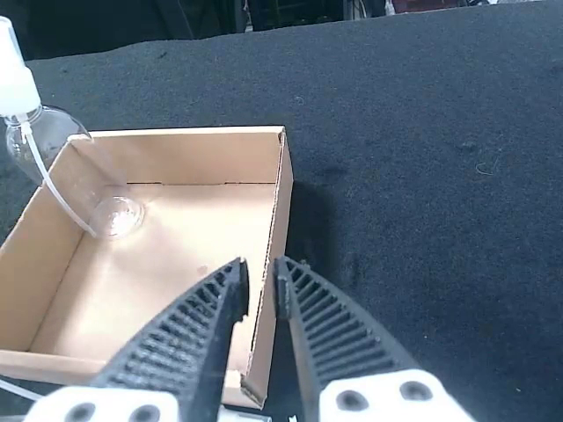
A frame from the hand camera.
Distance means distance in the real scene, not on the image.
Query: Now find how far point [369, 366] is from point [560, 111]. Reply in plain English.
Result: Estimated: 12.2 in.
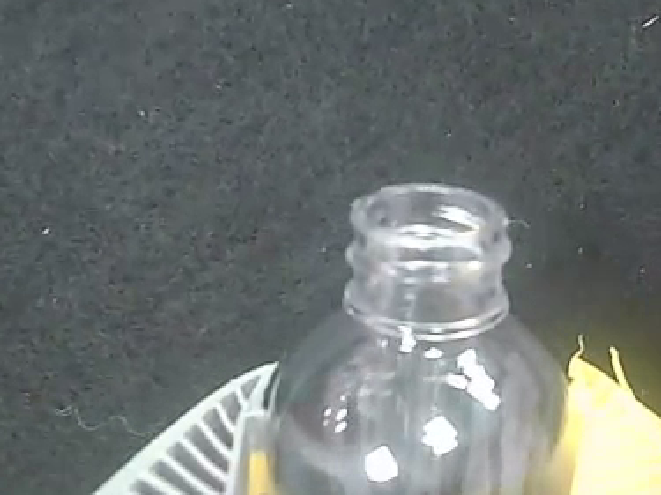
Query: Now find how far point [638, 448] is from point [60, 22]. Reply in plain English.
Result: Estimated: 5.8 in.
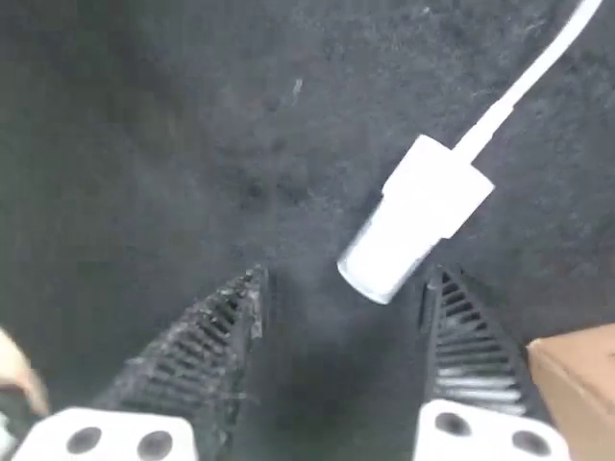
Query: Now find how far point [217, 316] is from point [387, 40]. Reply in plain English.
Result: Estimated: 3.3 in.
